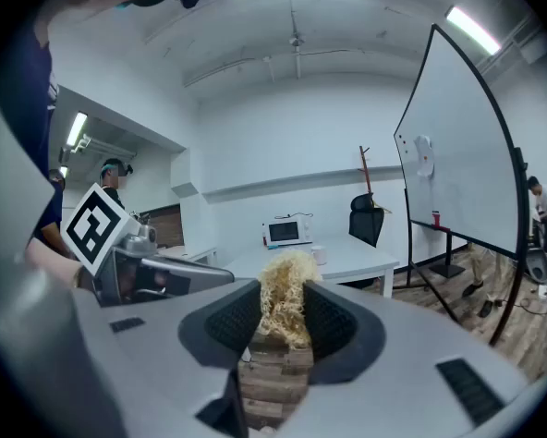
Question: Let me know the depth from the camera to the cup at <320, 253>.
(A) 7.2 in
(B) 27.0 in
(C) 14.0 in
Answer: B

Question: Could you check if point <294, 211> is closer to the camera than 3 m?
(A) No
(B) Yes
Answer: B

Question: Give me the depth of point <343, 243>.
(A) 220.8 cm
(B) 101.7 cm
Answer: B

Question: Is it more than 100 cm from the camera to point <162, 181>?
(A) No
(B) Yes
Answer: B

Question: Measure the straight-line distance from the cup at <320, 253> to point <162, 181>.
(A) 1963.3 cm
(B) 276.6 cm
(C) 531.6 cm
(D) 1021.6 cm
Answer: B

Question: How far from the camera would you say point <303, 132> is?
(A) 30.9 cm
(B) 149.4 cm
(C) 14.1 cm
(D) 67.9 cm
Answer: B

